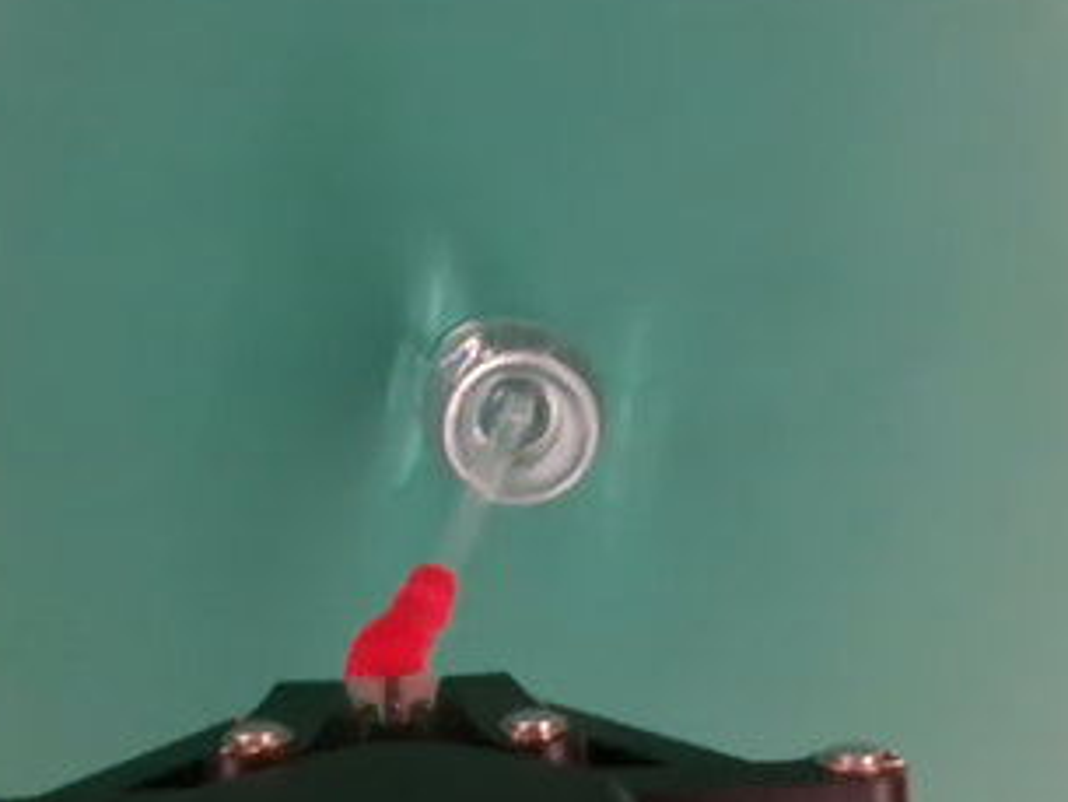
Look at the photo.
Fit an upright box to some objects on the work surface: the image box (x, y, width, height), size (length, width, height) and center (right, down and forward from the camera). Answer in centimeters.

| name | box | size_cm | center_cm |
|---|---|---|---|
| clear round container | [424, 322, 178, 182] | [4.1, 4.0, 7.5] | [-0.8, 0.0, 41.5] |

